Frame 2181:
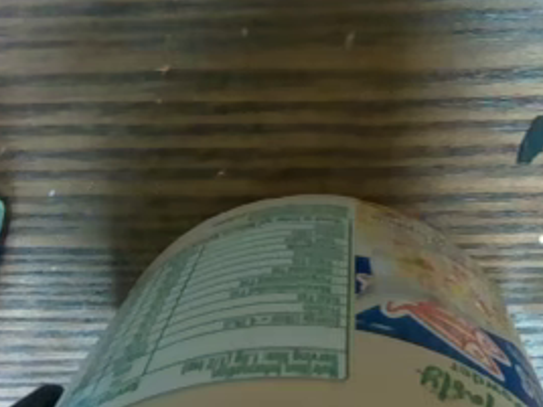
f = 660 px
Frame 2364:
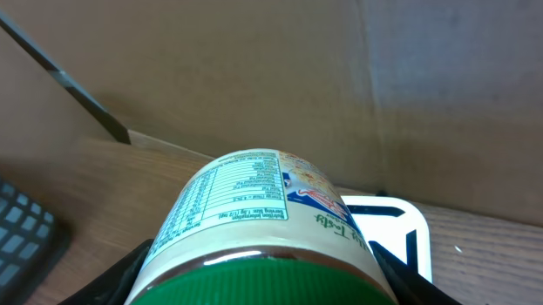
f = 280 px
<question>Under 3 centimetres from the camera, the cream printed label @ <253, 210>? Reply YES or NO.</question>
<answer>NO</answer>
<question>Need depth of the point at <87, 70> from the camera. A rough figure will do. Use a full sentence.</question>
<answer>From the viewpoint of this photo, the point at <87, 70> is 45 centimetres away.</answer>
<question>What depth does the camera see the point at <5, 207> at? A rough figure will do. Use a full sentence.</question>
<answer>Relative to the camera, the point at <5, 207> sits at a depth of 38 centimetres.</answer>
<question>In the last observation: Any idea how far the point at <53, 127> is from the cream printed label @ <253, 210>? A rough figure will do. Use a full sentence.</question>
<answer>The 3D distance between the point at <53, 127> and the cream printed label @ <253, 210> comes to 85 centimetres.</answer>
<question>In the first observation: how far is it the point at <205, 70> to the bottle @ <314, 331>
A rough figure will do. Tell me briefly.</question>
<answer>The point at <205, 70> and the bottle @ <314, 331> are 5 centimetres apart.</answer>
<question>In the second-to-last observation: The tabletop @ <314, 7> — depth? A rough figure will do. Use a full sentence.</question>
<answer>From the look of it, the tabletop @ <314, 7> is 10 centimetres from the camera.</answer>
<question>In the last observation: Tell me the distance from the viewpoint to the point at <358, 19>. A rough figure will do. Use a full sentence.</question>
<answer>From the look of it, the point at <358, 19> is 17 centimetres from the camera.</answer>
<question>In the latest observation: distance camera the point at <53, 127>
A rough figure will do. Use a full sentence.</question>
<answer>Looking through the camera, the point at <53, 127> is about 71 centimetres away.</answer>
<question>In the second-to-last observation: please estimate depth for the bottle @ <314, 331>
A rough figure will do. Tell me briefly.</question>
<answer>The depth of the bottle @ <314, 331> is 7 centimetres.</answer>
